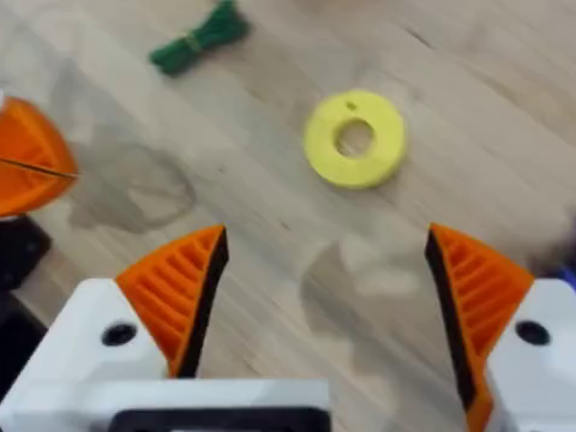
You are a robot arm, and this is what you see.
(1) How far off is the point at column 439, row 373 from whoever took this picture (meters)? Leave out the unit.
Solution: 0.385
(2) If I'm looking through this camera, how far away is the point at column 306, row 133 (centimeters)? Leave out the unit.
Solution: 39.9
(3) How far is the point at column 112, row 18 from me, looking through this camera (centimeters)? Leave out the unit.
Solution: 46.5
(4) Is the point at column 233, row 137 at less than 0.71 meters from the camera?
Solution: Yep.
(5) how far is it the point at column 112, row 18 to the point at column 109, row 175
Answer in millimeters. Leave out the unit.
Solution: 165
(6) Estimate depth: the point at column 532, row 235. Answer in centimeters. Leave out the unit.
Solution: 36.9
